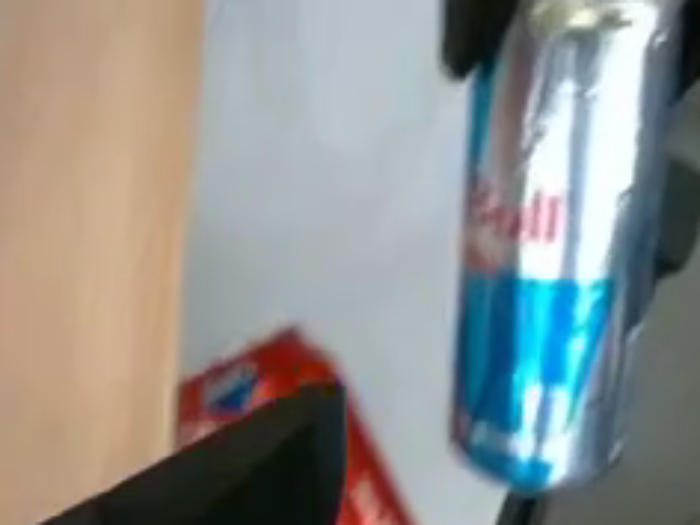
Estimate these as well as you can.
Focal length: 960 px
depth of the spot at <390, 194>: 414 millimetres.
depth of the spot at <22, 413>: 226 millimetres.
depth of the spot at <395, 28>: 431 millimetres.
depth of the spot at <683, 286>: 1364 millimetres.
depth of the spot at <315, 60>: 420 millimetres.
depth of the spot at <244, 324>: 390 millimetres.
